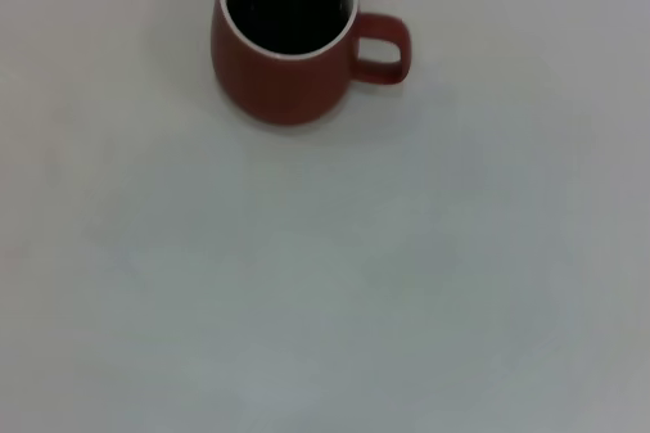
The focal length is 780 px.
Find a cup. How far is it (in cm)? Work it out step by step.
Position in the image: (281, 89)
Edges: (212, 62), (410, 62)
Size in the image = 410 - 212 = 198 px
Actual size ~ 12.8 cm
Distance = focal length * actual size / size in the image = 780 * 12.8 / 198 = 50.4 cm
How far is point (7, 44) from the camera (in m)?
0.521
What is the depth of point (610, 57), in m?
0.572
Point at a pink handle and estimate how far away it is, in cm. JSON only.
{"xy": [387, 28], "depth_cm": 48.3}
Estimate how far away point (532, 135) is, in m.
0.553
